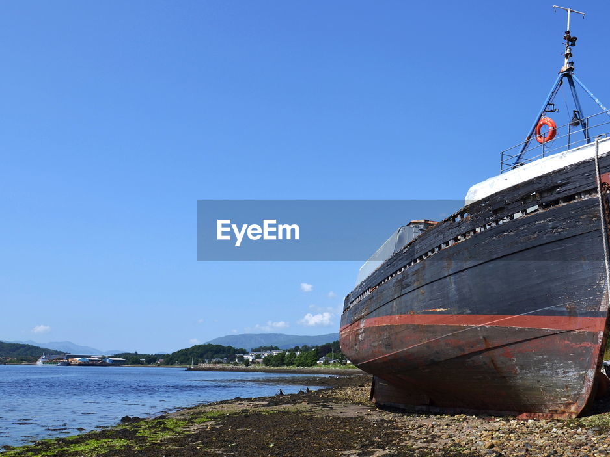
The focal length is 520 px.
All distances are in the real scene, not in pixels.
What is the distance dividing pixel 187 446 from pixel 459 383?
23.6ft

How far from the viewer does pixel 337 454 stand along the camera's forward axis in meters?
10.9

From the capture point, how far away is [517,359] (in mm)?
10872

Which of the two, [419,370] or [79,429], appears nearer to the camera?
[419,370]

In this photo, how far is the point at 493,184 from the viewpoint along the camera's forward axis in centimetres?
1346

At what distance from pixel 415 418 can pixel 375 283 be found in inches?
195

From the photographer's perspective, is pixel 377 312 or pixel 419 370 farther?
pixel 377 312

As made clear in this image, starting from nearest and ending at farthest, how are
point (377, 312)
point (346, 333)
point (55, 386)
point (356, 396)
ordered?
point (377, 312) < point (346, 333) < point (356, 396) < point (55, 386)

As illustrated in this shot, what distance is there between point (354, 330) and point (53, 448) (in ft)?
36.4

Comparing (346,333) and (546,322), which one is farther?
(346,333)

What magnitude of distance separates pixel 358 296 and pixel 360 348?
129 inches

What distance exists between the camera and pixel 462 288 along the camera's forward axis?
12000 mm

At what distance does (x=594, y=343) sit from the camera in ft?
32.3

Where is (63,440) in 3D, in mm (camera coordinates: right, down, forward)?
(-7437, 6559, 16153)

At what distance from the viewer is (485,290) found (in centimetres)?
1145

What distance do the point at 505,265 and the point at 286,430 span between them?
825 cm

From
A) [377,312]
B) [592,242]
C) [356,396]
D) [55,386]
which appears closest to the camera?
[592,242]

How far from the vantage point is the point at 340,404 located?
78.7ft

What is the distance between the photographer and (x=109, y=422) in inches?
863

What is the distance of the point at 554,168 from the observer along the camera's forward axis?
38.8 feet

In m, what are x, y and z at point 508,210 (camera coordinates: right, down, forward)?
(4.56, -0.40, 11.41)

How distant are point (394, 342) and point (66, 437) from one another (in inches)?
447

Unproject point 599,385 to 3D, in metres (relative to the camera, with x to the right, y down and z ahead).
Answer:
(6.41, 3.42, 10.99)
